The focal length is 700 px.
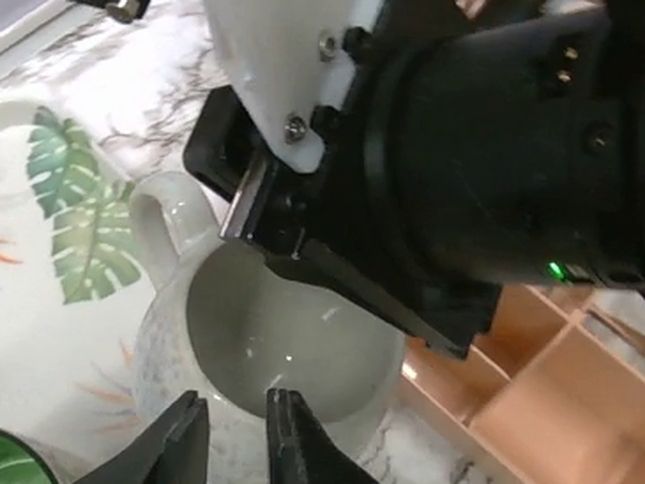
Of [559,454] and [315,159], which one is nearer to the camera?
[315,159]

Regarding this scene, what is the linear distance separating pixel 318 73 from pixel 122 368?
11.63 inches

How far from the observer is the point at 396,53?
0.520 ft

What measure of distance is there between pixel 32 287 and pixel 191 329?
0.23m

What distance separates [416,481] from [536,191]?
0.961ft

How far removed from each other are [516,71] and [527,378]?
285 mm

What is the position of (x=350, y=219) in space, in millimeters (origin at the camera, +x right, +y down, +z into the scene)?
(6, -4, 150)

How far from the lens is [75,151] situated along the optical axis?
0.45 meters

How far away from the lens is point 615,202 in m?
0.12

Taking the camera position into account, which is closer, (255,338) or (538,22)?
(538,22)

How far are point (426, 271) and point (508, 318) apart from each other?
221 mm

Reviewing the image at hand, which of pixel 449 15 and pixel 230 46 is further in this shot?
pixel 449 15

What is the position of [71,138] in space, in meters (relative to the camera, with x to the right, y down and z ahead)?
(-0.164, -0.067, 0.449)

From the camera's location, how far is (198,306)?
0.23m

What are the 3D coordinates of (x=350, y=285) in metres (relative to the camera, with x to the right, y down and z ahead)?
(0.006, 0.010, 0.157)

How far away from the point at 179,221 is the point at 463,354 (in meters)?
0.11

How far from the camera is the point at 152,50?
1.613 ft

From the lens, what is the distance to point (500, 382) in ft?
1.17

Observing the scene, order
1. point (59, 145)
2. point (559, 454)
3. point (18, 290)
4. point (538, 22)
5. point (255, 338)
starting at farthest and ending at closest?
point (59, 145) > point (18, 290) > point (559, 454) > point (255, 338) > point (538, 22)

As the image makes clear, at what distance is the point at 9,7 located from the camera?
494mm

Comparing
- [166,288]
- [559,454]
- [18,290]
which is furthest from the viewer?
[18,290]

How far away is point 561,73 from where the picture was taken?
13.0cm

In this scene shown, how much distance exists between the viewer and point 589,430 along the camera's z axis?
38.0 centimetres
